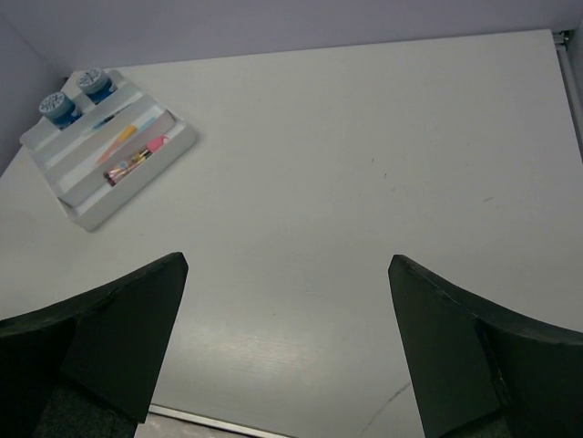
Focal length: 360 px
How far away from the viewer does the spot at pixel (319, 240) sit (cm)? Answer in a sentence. The camera is separated from the spot at pixel (319, 240) by 52.5 centimeters.
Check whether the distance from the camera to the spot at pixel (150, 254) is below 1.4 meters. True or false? true
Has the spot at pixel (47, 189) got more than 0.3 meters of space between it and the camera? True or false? true
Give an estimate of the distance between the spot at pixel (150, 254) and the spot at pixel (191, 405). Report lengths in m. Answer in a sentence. The real-world distance between the spot at pixel (150, 254) and the spot at pixel (191, 405) is approximately 0.247 meters.
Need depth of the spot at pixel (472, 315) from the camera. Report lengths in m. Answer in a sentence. The camera is separated from the spot at pixel (472, 315) by 0.083 meters.
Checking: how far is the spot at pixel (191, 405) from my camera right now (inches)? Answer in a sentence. The distance between the lens and the spot at pixel (191, 405) is 17.8 inches.
